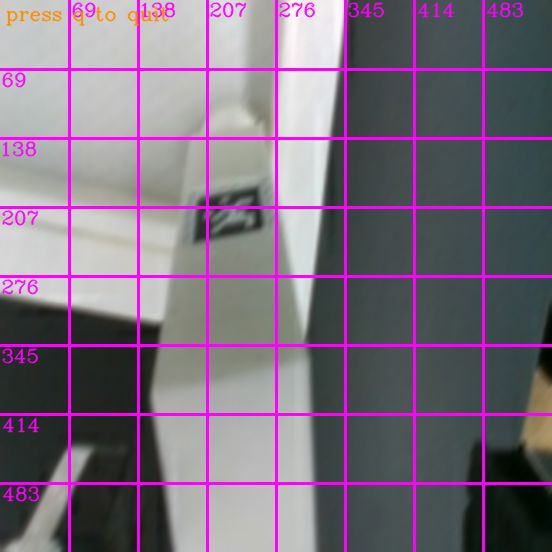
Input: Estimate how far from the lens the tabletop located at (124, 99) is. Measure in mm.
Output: 193 mm
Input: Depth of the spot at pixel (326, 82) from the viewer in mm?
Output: 182 mm
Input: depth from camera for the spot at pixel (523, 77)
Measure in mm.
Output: 224 mm
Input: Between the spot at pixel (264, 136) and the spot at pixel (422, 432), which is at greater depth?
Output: The spot at pixel (422, 432)
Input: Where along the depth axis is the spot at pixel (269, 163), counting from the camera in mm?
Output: 136 mm
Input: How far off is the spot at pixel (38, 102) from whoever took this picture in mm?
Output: 187 mm
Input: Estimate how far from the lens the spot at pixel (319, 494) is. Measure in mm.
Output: 255 mm
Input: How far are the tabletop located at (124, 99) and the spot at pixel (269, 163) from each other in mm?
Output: 97 mm
